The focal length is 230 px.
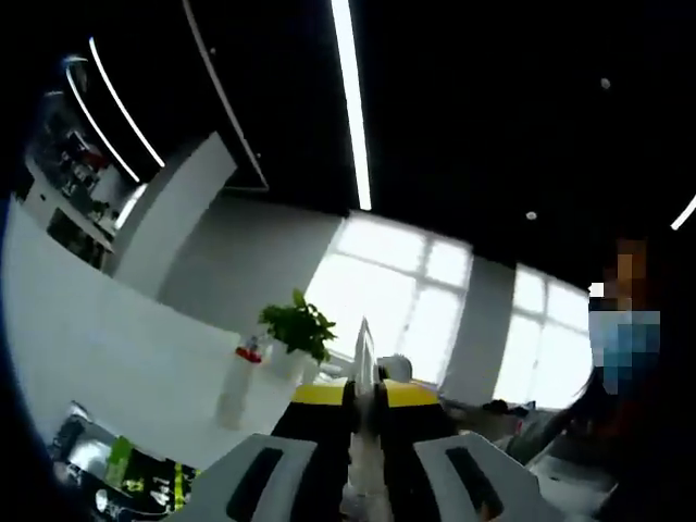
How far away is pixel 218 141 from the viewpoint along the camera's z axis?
2.250 meters

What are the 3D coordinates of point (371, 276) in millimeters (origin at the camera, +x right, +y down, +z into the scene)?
(139, 27, 2786)

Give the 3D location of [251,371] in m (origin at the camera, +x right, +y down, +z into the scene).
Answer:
(-0.164, 0.147, 0.301)

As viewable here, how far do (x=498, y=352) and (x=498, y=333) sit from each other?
9.33 inches

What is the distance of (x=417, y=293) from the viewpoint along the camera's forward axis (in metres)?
2.660

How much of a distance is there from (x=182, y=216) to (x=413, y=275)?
299.7 centimetres

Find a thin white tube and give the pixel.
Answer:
(363, 350)

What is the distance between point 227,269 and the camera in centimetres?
293.4

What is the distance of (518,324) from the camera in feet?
7.556

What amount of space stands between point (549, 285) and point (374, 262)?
2.532 m

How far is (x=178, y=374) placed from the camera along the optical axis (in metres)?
0.313

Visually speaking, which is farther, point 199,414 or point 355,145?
point 355,145

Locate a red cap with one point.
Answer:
(248, 355)

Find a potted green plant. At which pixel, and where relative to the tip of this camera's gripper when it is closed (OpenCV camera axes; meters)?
(298, 324), offset (-0.267, 0.170, 0.853)

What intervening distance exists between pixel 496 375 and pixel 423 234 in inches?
79.75

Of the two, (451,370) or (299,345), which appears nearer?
(299,345)

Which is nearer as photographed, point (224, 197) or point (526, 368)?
point (526, 368)

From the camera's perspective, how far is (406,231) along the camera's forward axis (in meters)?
3.021

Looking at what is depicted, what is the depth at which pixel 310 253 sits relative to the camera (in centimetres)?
292.1

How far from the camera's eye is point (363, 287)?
2.738 metres
